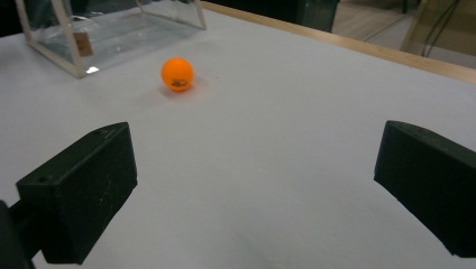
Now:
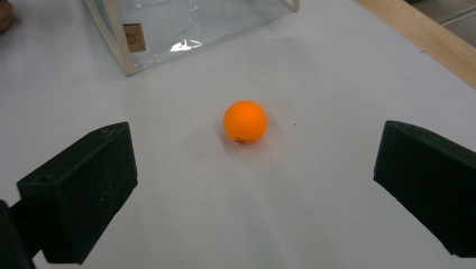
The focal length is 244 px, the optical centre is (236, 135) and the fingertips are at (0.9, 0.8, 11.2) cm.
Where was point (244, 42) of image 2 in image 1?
[170, 48]
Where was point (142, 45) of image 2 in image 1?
[89, 50]
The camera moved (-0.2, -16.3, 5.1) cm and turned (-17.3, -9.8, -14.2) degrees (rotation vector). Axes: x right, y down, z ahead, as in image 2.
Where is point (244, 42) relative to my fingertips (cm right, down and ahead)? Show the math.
In image 1: (170, 48)
Lens distortion: small
With the camera's turn undone = (170, 48) rotated by (17.3, 9.8, 14.2) degrees = (242, -55)
Disparity in y = -55 - 42 = -97 px
Pixels from centre = -55 - 135 = -190 px
Depth = (focal length · move down - pixels from centre · move ahead) / disparity = (244 · (-16.3) - (-190) · 5.1) / (-97) = (-3977.2 - (-969)) / (-97) = -3008.2 / (-97) = 31.0 cm
Right of the camera = (x - centre x) · depth / focal length = (244 - 236) · 31.0 / 244 = 1.0 cm
Down from the camera = (y - centre y) · depth / focal length = (42 - 135) · 31.0 / 244 = -11.8 cm
From the fingertips = (right, down, depth) - fingertips = (1.0, -11.8, 31.0) - (0.9, 0.8, 11.2) = (0.1, -12.6, 19.8) cm
Between the fingers? no
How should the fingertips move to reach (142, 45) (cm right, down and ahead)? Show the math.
In image 1: (89, 50)
Lens distortion: small
With the camera's turn undone = (89, 50) rotated by (17.3, 9.8, 14.2) degrees = (156, -67)
Disparity in y = -67 - 45 = -112 px
Pixels from centre = -67 - 135 = -202 px
Depth = (focal length · move down - pixels from centre · move ahead) / disparity = (244 · (-16.3) - (-202) · 5.1) / (-112) = (-3977.2 - (-1030.2)) / (-112) = -2947 / (-112) = 26.3 cm
Right of the camera ≈ -10.3 cm
Down from the camera ≈ -9.8 cm
From the fingertips = (right, down, depth) - fingertips = (-10.3, -9.8, 26.3) - (0.9, 0.8, 11.2) = (-11.2, -10.6, 15.1) cm
Between the fingers? no
